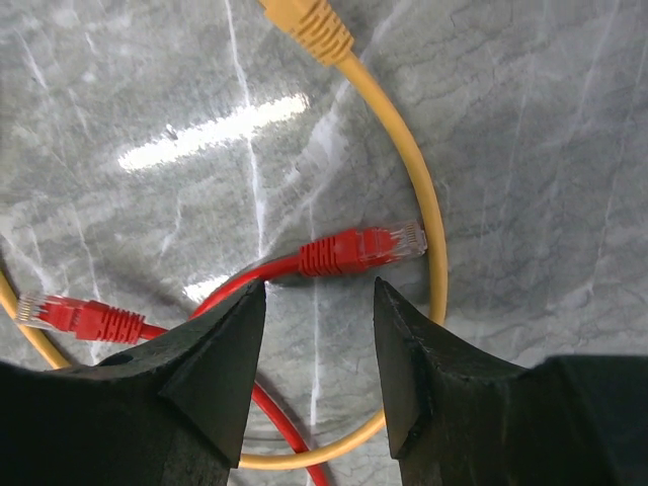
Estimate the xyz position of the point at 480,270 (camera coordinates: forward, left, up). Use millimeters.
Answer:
(143, -53, -11)

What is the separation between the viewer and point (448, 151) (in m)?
0.13

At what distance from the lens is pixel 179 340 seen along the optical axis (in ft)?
0.29

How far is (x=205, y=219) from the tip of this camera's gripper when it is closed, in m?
0.05

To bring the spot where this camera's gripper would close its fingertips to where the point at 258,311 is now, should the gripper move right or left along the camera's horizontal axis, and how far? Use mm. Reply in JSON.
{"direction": "left", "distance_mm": 20}

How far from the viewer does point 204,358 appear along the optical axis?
0.08 meters

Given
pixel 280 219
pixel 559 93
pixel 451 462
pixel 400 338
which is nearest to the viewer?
pixel 451 462

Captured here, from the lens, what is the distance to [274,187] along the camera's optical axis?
14.3cm

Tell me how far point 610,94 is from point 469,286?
7.4 cm

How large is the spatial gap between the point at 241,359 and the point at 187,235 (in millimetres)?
64

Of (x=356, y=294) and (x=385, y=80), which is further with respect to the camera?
(x=356, y=294)

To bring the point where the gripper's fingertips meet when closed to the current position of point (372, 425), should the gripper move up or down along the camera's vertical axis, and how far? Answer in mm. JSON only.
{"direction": "down", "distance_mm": 59}

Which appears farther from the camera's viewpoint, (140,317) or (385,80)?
(140,317)

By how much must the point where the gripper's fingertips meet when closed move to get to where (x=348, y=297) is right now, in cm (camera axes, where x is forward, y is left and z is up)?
(0.5, -1.2, -0.3)

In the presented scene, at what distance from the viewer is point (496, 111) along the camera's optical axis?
123 mm

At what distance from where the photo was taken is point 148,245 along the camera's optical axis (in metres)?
0.16

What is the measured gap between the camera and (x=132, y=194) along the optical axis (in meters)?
0.15

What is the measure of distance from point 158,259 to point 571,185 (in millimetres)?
154

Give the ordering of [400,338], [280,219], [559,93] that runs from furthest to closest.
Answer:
1. [280,219]
2. [559,93]
3. [400,338]

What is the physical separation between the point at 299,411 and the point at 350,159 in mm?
116

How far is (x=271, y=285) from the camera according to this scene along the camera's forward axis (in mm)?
158

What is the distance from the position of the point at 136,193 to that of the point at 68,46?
5.4 centimetres

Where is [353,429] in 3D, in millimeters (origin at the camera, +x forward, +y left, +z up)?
(179, -10, -85)

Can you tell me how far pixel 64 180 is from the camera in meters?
0.15

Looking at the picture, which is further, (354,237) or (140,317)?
(140,317)

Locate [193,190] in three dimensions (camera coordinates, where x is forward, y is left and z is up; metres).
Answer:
(0.148, 0.051, 0.019)

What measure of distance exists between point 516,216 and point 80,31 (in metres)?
0.16
